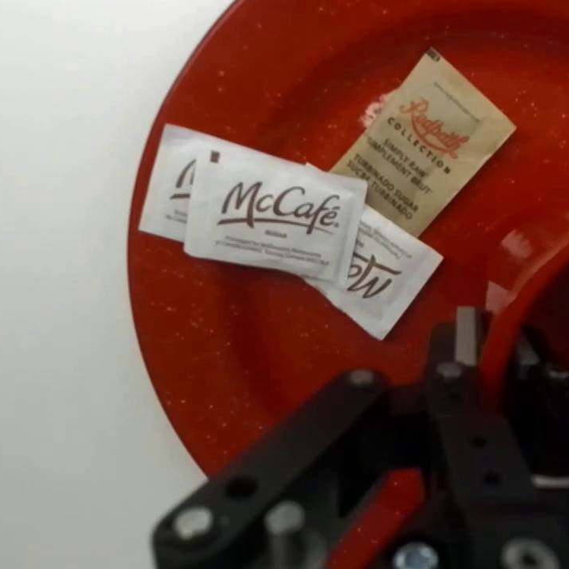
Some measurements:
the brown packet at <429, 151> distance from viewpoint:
22 centimeters
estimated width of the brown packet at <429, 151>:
6 centimeters
